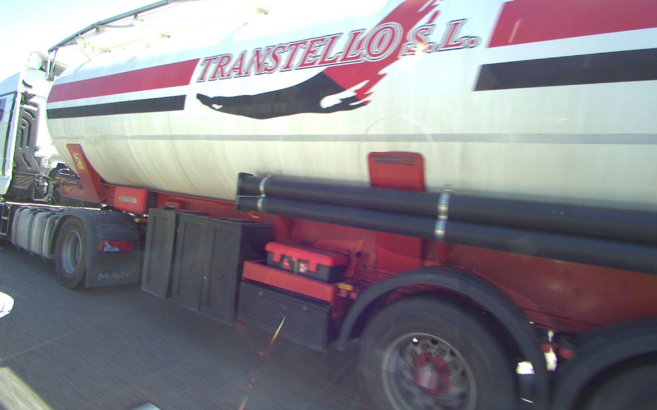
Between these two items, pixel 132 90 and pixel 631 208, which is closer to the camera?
pixel 631 208

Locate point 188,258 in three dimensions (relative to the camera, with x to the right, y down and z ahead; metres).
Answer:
(-1.87, 0.56, 4.47)

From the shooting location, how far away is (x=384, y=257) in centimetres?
293

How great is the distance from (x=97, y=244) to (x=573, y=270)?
16.8 feet

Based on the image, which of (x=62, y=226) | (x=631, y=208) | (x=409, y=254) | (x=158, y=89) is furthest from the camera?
(x=62, y=226)

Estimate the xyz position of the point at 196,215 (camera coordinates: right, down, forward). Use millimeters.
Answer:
(-1624, 14, 4118)

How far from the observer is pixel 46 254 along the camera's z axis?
16.8 ft

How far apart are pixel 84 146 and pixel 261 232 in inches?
135

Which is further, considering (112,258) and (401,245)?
(112,258)

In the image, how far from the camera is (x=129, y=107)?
4.18m

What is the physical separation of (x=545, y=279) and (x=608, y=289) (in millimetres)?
354

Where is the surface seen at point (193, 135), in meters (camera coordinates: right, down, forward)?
(-1.46, -0.82, 3.63)

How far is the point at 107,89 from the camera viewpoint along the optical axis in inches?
175

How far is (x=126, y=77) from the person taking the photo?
4242 millimetres

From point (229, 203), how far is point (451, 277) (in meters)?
2.50

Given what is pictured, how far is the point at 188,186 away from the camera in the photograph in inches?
165

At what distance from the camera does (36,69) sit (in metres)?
6.23

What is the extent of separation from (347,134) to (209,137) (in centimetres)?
164

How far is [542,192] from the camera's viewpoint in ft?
6.90

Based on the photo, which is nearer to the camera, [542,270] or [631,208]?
[631,208]

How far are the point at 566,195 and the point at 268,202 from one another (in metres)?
2.60

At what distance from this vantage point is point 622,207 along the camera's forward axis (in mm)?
1934

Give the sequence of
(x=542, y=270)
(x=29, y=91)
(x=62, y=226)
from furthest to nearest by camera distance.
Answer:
(x=29, y=91), (x=62, y=226), (x=542, y=270)
